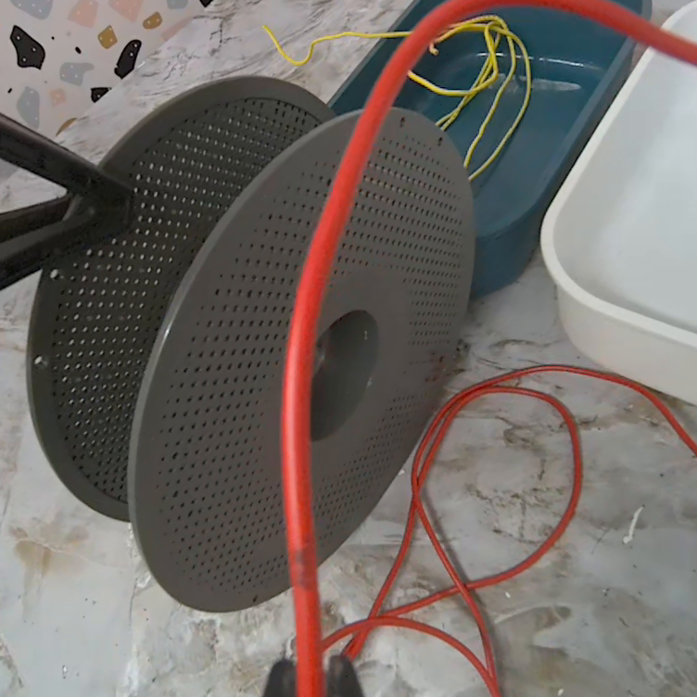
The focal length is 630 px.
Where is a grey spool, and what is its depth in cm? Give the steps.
Pixel: (198, 148)
Opposite edges: (50, 462), (246, 77)
Apparent size = sqrt((246 - 50)**2 + (462 - 77)**2) = 432 px
True size ~ 15.2 cm
Distance from the camera = focal length * true size / apparent size = 630 * 15.2 / 432 = 22.2 cm
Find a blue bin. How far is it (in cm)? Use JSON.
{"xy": [581, 59], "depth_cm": 45.5}
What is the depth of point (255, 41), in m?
0.636
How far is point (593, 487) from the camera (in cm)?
30.1
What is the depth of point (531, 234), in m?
0.347
